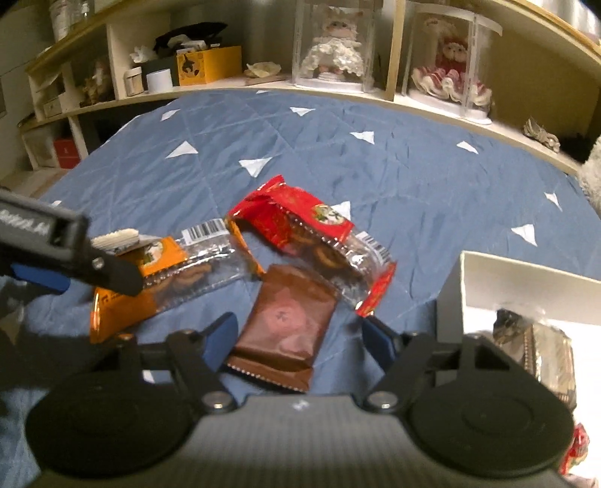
depth check: point (406,184) vs point (284,229), which is farther
(A) point (284,229)
(B) point (406,184)
(B)
Looking at this photo, what's the depth of point (509,347)?
(A) 253 millimetres
(B) 133 millimetres
(B)
Tell me how far it is between point (167,38) and point (284,229).
(A) 765 millimetres
(B) 1380 millimetres
(A)
What distance is point (164,332) from the camera at?
(A) 48 millimetres
(B) 91 millimetres
(C) 26 millimetres
(D) 170 millimetres
(D)
Work out how far point (167,38) is from the camera's viewpoint.
(A) 266 millimetres
(B) 537 millimetres
(B)
